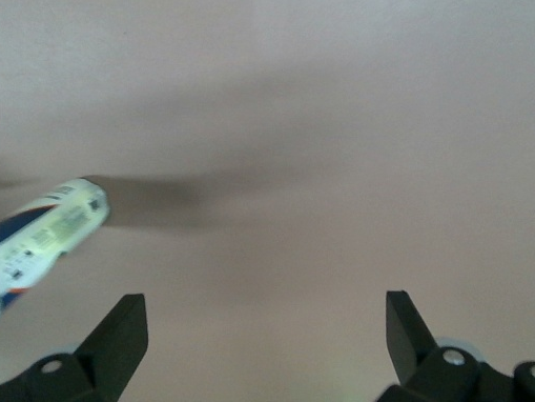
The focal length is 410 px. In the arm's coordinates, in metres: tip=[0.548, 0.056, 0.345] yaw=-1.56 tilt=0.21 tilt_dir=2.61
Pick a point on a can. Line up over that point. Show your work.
Can: at (2, 260)
Where the gripper would land: (311, 117)
Error right in the picture ≈ -0.278 m
Error up in the picture ≈ -0.097 m
Picture right, in the arm's axes = (cos(yaw), sin(yaw)) = (cos(-1.56), sin(-1.56)) = (0.011, -1.000)
Picture up, in the arm's axes = (-sin(yaw), cos(yaw)) = (1.000, 0.011)
Move = error right * picture right + error up * picture up = -0.278 * (0.011, -1.000) + (-0.097) * (1.000, 0.011) = (-0.100, 0.277) m
Target = tip + move = (0.548, 0.056) + (-0.100, 0.277) = (0.448, 0.333) m
Length of the move = sqrt((-0.100)^2 + 0.277^2) = 0.294 m
Lined up to begin with (within 0.02 m)? 0.294 >= 0.02, so no
